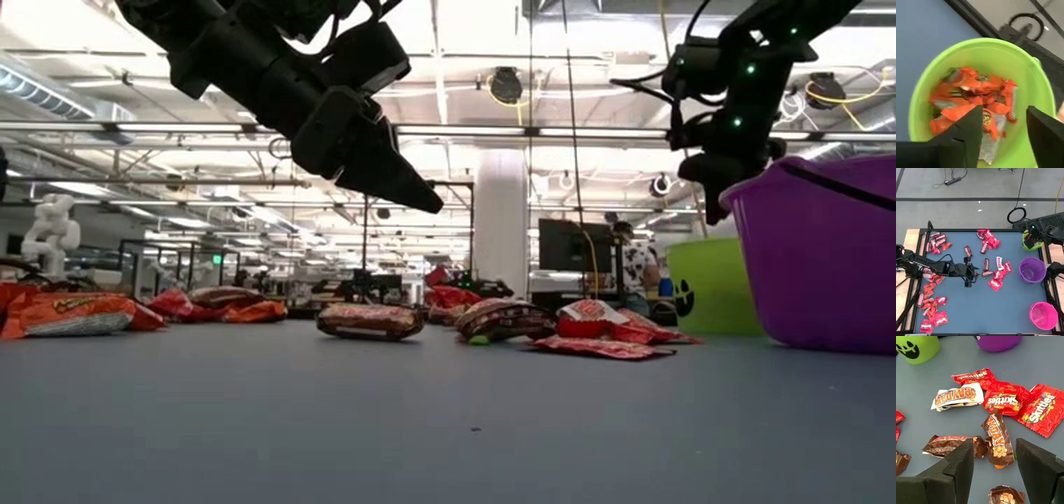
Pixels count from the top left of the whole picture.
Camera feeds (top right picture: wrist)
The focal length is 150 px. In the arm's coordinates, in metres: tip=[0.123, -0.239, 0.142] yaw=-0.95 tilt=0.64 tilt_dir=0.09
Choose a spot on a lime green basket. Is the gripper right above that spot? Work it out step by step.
Lime green basket: pixel (982, 46)
Going straight down, the gripper lands at: (966, 111)
Gap right in the picture ≈ -0.007 m (measured in the arm's xy plane; from this camera angle, the point appears right of the landing spot)
Gap up in the picture ≈ 0.065 m
Picture right, in the arm's axes = (cos(yaw), sin(yaw)) = (cos(-0.95), sin(-0.95)) = (0.582, -0.813)
Picture up, in the arm's axes = (-sin(yaw), cos(yaw)) = (0.813, 0.582)
Move = gap right · picture right + gap up · picture up = -0.007 · (0.582, -0.813) + 0.065 · (0.813, 0.582) = (0.049, 0.044) m
Goal = tip + move = (0.123, -0.239) + (0.049, 0.044) = (0.172, -0.195) m
Distance to move = √(0.049² + 0.044²) = 0.066 m
Lined up (within 0.02 m)? 0.066 ≥ 0.02, so no
